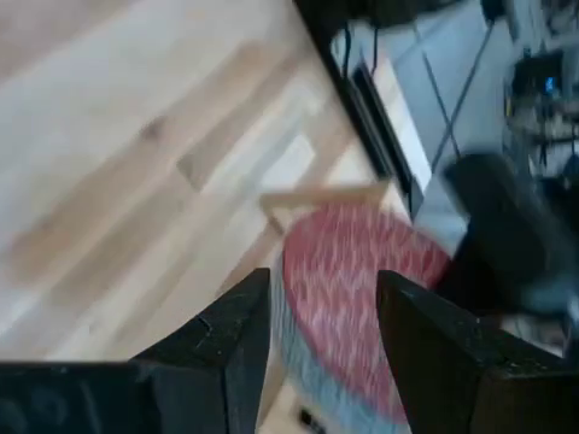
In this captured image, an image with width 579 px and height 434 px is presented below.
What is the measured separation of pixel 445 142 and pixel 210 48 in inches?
98.64

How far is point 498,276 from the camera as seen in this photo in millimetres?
196

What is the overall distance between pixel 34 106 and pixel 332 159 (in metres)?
0.369

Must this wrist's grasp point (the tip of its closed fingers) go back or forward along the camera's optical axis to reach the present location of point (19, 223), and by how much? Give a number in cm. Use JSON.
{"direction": "forward", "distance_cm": 17.8}

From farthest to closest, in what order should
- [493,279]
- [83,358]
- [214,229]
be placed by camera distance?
1. [214,229]
2. [83,358]
3. [493,279]

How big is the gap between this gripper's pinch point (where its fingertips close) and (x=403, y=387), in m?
0.033

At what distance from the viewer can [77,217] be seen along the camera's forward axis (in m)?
0.316

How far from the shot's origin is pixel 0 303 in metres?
0.278

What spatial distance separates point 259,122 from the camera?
18.20 inches

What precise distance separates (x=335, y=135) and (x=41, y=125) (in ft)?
1.235

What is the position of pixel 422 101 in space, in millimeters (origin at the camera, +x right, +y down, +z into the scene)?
(810, -700, 2385)

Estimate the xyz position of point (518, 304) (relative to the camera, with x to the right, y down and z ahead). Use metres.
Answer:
(0.112, 0.043, 0.192)

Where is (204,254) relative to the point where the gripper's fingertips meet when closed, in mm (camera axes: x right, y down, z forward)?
(-98, 20, 296)

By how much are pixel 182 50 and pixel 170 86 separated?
0.136ft

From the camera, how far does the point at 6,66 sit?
281mm

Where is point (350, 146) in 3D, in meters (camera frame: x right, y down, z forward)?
(0.092, -0.106, 0.593)

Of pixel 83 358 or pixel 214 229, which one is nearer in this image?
pixel 83 358

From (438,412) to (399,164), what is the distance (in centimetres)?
62.9

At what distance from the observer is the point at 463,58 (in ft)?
9.258

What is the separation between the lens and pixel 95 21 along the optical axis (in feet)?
1.070

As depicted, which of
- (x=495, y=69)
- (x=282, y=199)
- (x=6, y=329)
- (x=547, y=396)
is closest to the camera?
(x=547, y=396)

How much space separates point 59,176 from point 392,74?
0.532 meters

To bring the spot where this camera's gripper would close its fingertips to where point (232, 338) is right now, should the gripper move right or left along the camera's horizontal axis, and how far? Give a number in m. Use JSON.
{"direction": "left", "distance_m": 0.020}

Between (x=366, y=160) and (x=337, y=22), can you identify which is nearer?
(x=337, y=22)

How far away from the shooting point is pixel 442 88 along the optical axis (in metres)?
2.556

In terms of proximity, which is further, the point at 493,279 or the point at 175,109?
the point at 175,109

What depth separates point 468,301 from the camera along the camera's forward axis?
0.677 feet
